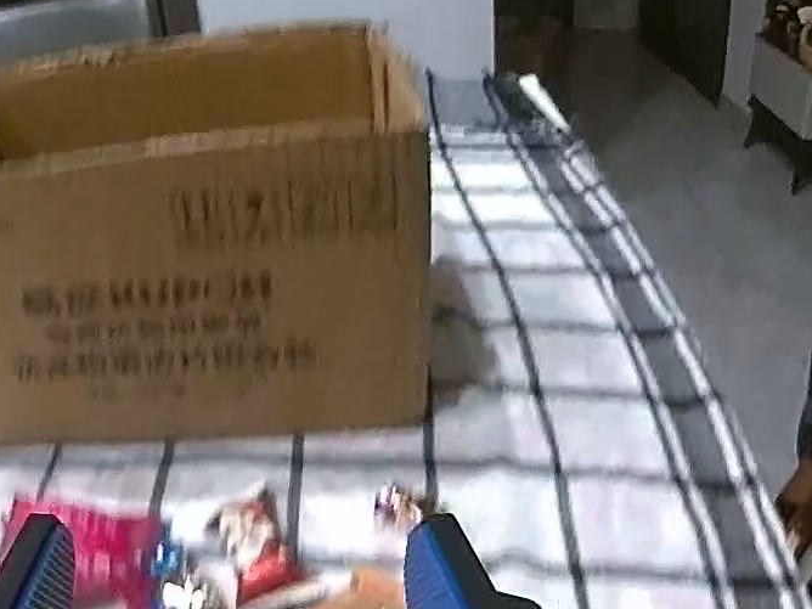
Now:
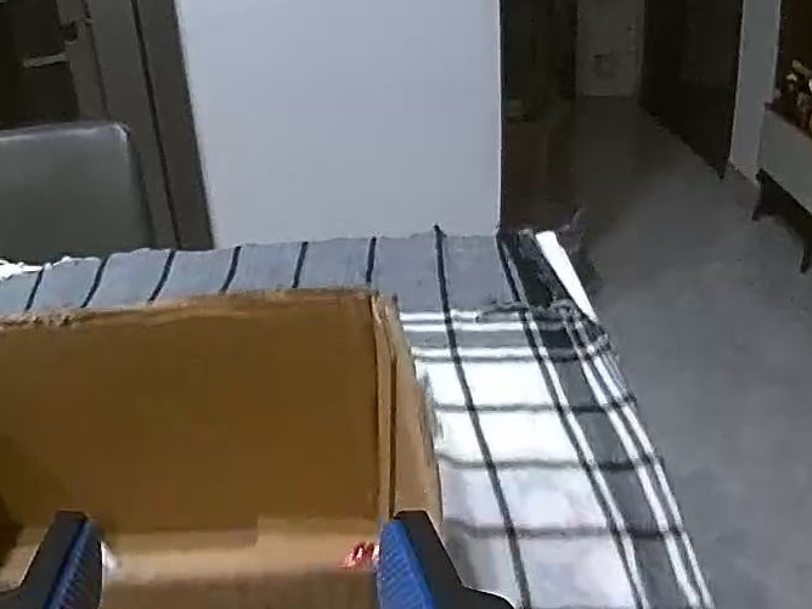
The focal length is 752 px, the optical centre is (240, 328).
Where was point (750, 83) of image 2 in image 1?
[742, 14]
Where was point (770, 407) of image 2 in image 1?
[759, 313]
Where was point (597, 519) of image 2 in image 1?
[575, 264]
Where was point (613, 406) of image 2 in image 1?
[587, 192]
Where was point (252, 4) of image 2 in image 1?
out of view
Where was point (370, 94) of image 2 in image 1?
[368, 1]
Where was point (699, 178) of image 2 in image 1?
[693, 106]
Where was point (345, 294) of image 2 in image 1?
[341, 28]
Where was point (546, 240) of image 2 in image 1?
[532, 84]
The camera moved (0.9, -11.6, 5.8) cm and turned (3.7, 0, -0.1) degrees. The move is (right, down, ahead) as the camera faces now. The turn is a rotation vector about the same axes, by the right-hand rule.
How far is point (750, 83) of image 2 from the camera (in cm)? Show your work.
In image 1: (742, 14)
Lens distortion: too large to triangulate
Depth by eye ≈ 201.4 cm
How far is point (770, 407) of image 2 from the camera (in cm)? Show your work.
In image 1: (759, 313)
Lens distortion: too large to triangulate
Depth by eye ≈ 137.0 cm
